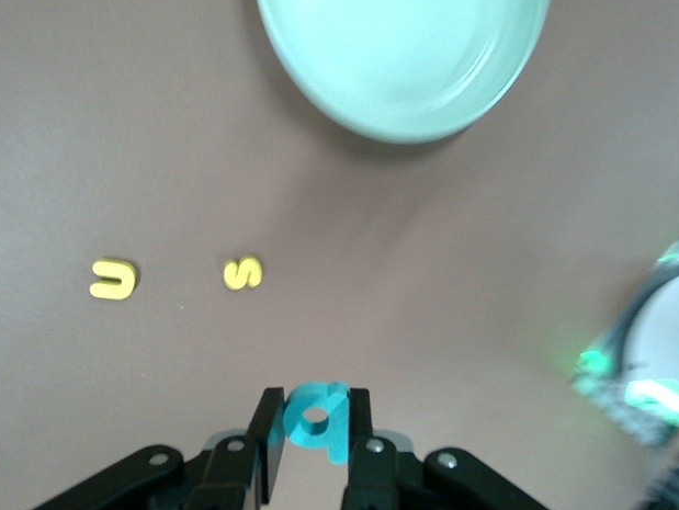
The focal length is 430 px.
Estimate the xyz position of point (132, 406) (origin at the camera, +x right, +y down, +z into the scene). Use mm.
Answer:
(-148, 108, 301)

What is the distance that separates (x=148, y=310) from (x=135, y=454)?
19.2 centimetres

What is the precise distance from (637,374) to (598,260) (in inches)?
5.74

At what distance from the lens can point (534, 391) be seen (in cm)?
42.3

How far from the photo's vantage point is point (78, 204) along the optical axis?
25.8 centimetres

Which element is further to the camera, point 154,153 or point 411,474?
point 154,153

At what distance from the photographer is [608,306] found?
422 mm

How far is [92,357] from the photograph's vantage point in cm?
28.4

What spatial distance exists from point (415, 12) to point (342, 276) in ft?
0.622

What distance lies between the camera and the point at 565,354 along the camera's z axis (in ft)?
1.385

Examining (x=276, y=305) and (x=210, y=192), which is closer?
(x=210, y=192)

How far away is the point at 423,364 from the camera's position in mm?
370

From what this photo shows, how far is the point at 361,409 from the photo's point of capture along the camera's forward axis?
0.458 feet

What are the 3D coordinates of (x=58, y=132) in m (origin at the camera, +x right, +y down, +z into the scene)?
(-0.161, -0.071, 0.245)

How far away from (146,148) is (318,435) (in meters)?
0.203

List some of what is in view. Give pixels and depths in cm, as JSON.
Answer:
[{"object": "green plate", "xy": [404, 48], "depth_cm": 28.6}]

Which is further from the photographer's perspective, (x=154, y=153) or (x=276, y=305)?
(x=276, y=305)

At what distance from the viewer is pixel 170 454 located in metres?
0.113
